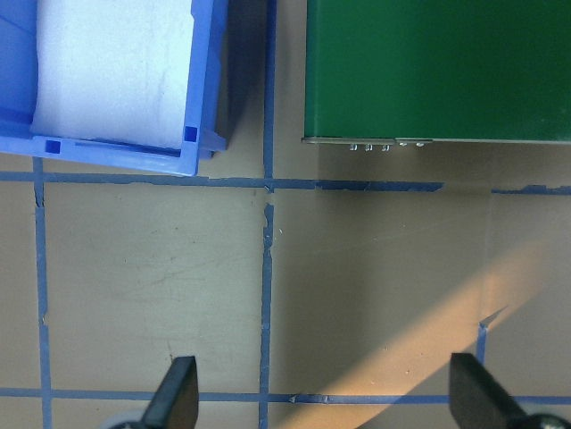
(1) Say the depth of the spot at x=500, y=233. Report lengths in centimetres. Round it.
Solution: around 45 cm
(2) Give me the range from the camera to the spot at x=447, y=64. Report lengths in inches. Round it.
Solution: around 14 in
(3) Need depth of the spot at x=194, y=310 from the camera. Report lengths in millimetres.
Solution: around 452 mm
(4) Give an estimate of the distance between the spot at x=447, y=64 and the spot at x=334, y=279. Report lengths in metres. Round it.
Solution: around 0.24 m
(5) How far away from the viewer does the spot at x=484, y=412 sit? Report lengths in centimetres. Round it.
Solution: around 12 cm
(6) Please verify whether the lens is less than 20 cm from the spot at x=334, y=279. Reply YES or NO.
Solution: NO
